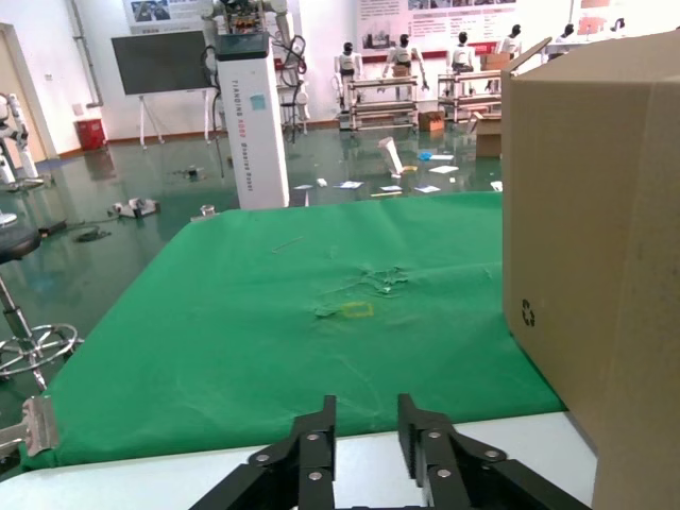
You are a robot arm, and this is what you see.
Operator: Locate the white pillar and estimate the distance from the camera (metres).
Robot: (252, 117), 2.64 metres
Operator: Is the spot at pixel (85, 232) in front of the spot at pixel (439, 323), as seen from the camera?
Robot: No
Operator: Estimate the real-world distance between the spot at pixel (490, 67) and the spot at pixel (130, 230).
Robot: 4.60 metres
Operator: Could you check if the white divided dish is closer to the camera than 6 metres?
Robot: I can't tell, because I don't see any white divided dish.
